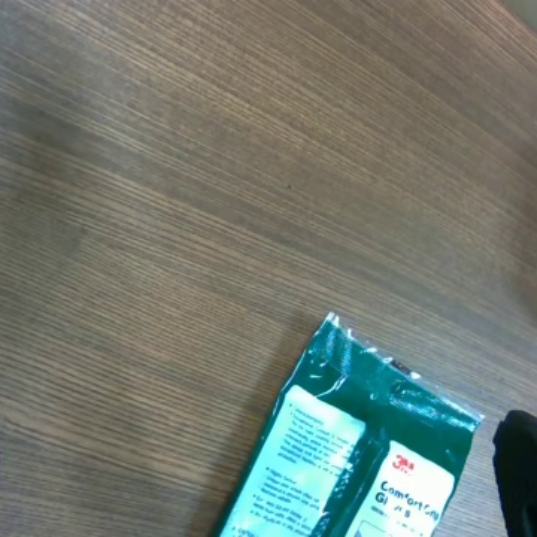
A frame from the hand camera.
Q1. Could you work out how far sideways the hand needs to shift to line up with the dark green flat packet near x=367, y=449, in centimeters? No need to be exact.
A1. right by 7 cm

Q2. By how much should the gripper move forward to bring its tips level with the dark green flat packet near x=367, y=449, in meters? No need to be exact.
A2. 0.13 m

